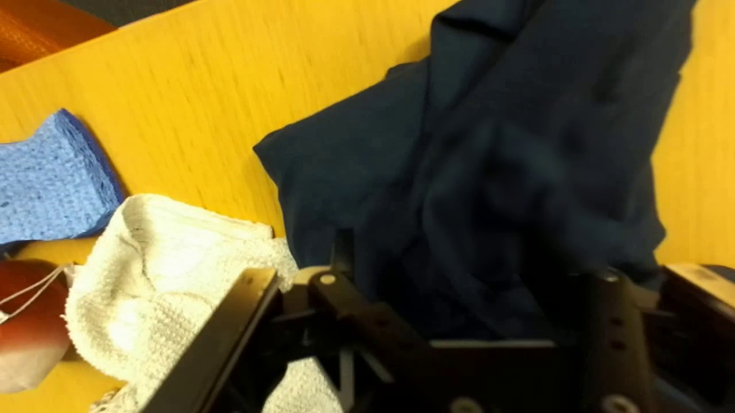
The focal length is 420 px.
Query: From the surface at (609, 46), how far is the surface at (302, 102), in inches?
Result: approximately 5.7in
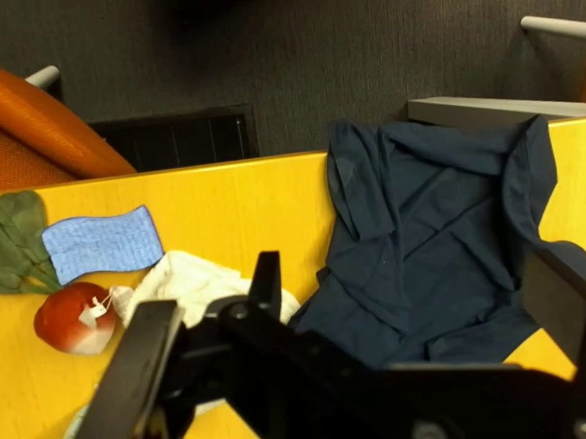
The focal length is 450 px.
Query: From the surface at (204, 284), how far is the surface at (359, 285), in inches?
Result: approximately 7.2in
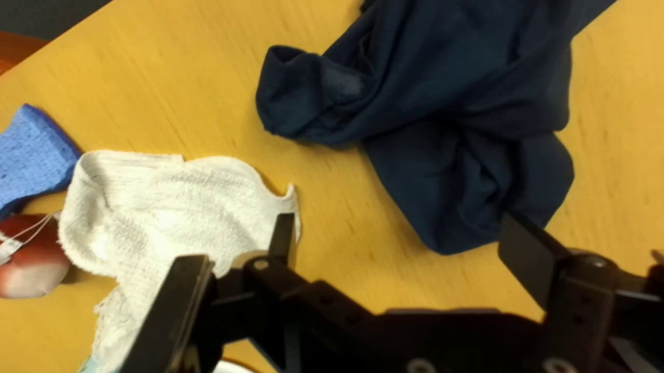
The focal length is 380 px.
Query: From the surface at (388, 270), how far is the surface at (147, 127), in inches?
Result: approximately 10.1in
